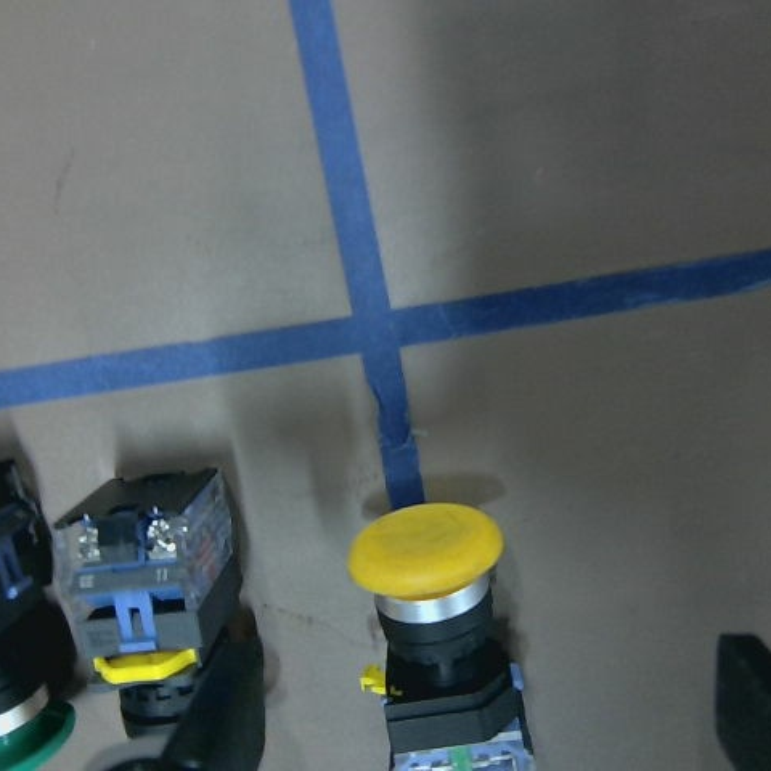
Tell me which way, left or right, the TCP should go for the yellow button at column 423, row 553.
Left.
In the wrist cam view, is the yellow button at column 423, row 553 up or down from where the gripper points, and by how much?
Up 16mm.
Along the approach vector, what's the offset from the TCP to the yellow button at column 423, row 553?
18mm.
